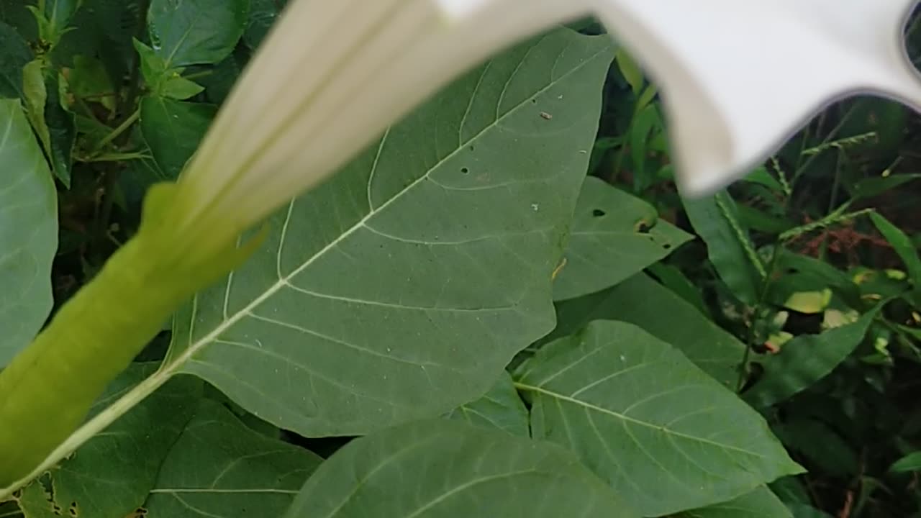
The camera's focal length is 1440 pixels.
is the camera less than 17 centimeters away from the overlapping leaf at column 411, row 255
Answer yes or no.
no

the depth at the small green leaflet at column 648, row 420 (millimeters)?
467 millimeters.

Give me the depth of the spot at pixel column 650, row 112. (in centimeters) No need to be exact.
Somewhere near 59 centimeters.

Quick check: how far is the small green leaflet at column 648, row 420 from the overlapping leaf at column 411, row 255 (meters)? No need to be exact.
About 0.12 meters.

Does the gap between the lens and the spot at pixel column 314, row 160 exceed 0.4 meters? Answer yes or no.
no

